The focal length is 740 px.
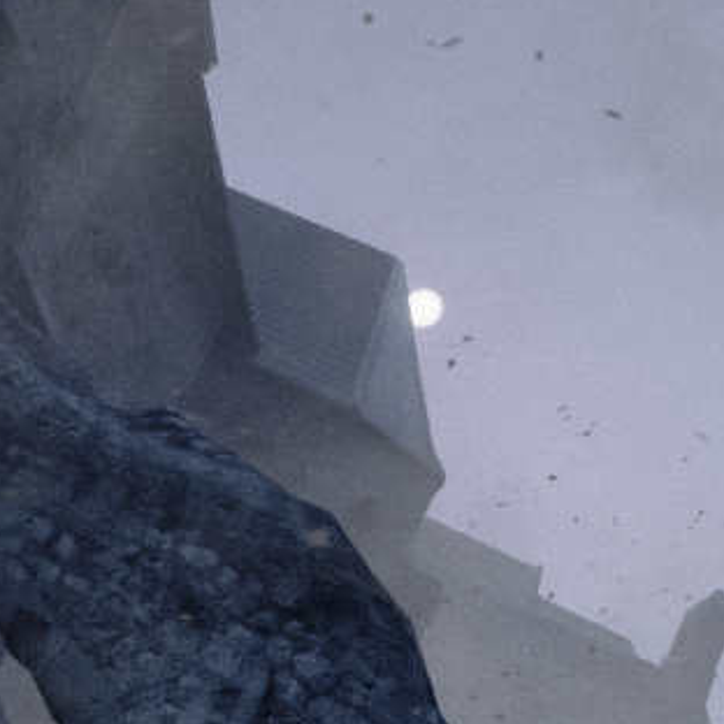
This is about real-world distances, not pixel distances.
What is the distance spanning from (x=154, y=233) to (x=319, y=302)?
831cm

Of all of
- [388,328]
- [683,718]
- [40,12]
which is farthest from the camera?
[683,718]

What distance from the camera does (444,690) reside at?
87.0 ft

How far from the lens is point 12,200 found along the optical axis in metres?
4.73

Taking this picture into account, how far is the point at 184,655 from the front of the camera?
8.55 ft

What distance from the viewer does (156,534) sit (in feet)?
9.19

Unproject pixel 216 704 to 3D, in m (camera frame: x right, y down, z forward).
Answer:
(-0.53, 1.26, 2.53)

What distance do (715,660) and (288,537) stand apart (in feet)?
114

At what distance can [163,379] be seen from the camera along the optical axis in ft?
33.3

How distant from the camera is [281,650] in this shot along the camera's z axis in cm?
264

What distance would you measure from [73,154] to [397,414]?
1064cm

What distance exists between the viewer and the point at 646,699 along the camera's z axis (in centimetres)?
3038

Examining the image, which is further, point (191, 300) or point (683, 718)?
point (683, 718)

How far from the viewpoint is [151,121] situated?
23.0 feet

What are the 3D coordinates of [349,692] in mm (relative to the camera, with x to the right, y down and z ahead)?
(-48, 1188, 2560)

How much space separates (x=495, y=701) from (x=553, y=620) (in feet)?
22.2

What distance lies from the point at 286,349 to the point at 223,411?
178 centimetres

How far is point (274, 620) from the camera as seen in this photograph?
8.77 ft

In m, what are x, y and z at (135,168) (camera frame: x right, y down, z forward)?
(-2.16, -1.79, 7.03)

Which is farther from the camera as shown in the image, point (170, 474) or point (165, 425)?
point (165, 425)

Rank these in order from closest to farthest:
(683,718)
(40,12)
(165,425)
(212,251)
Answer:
(165,425) → (40,12) → (212,251) → (683,718)

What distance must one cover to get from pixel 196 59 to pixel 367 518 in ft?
33.4
